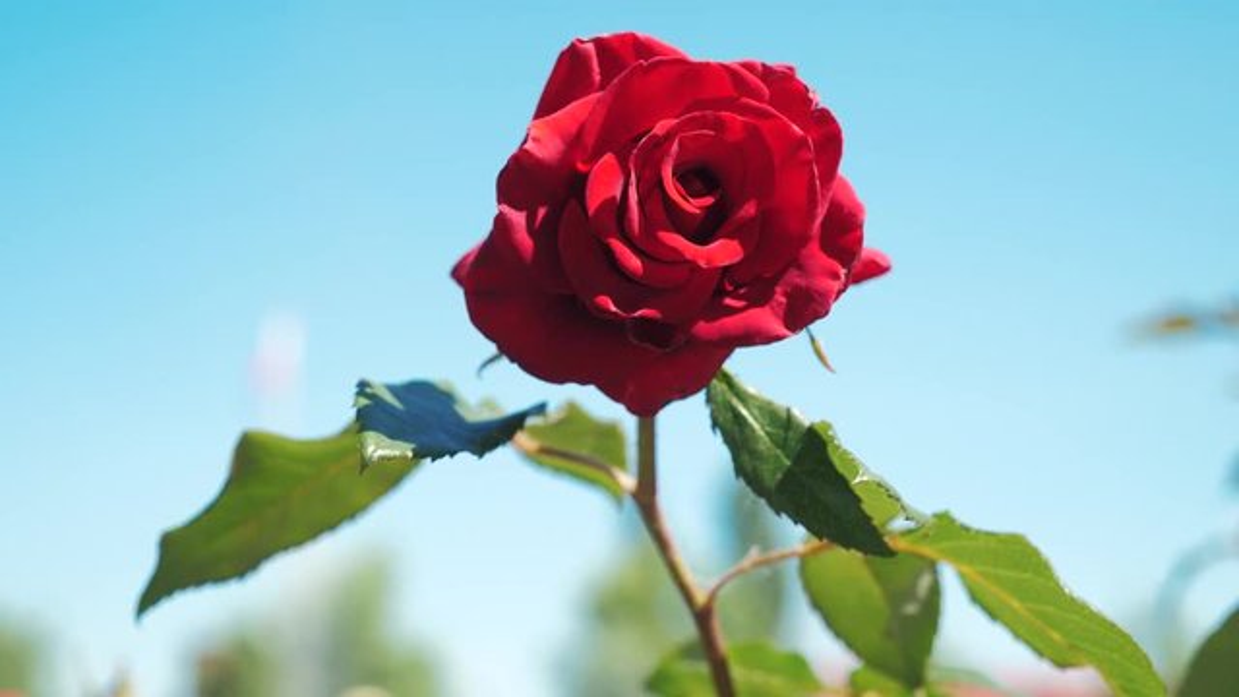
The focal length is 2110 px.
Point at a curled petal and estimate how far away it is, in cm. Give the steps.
Position in the image: (597, 66)
Endpoints: (539, 99), (657, 39)
Apparent span = √((657 - 539)² + (99 - 39)²) = 132 px
Real span ≈ 2.7 cm
Depth = focal length · real span / apparent span = 2110 · 2.7 / 132 = 43.2 cm
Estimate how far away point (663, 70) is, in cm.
42.4
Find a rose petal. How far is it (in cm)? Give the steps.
Position in the image: (575, 337)
Endpoints: (453, 273), (695, 392)
Apparent span = √((695 - 453)² + (392 - 273)²) = 270 px
Real span ≈ 5.4 cm
Depth = focal length · real span / apparent span = 2110 · 5.4 / 270 = 42.2 cm
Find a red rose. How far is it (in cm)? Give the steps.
Position in the image: (663, 223)
Endpoints: (473, 320), (837, 130)
Apparent span = √((837 - 473)² + (320 - 130)²) = 411 px
Real span ≈ 8.2 cm
Depth = focal length · real span / apparent span = 2110 · 8.2 / 411 = 42.1 cm
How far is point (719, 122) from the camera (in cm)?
42.4
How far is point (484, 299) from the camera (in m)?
0.425
